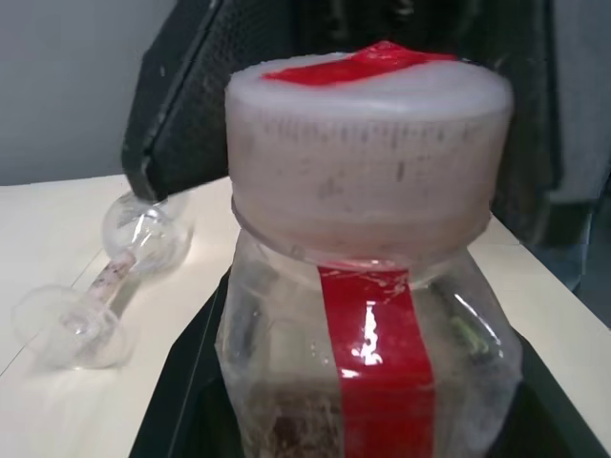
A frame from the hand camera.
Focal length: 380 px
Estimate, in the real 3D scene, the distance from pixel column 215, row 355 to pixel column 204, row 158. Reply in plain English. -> 3.2 cm or so.
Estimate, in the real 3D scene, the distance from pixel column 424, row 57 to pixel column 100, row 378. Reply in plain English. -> 26.3 cm or so.
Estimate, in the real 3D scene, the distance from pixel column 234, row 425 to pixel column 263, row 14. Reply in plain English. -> 6.8 cm or so.
